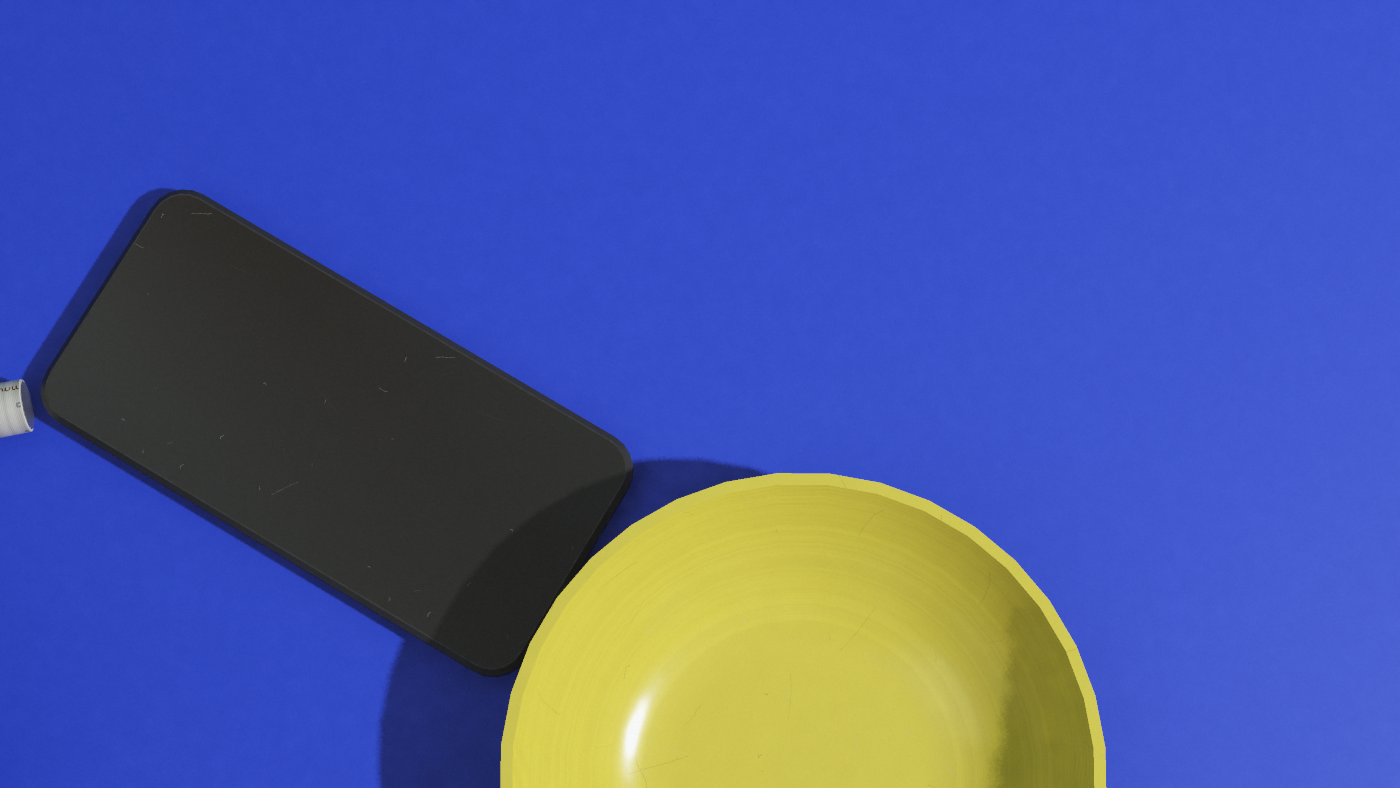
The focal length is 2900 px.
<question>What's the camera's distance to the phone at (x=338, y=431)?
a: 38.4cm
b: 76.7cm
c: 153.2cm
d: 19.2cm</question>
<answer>b: 76.7cm</answer>
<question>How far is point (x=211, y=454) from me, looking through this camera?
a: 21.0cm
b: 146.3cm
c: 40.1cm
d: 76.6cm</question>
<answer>d: 76.6cm</answer>
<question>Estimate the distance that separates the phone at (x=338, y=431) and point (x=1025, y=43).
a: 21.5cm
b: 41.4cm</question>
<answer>a: 21.5cm</answer>
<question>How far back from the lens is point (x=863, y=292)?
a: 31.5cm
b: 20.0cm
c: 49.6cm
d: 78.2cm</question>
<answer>d: 78.2cm</answer>
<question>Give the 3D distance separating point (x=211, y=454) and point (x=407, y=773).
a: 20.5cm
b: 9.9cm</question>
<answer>b: 9.9cm</answer>
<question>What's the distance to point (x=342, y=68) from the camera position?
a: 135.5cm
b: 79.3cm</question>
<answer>b: 79.3cm</answer>
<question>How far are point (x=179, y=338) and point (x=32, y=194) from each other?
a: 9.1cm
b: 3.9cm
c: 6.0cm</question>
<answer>c: 6.0cm</answer>
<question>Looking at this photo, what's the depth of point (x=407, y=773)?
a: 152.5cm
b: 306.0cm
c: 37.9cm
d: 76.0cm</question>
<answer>d: 76.0cm</answer>
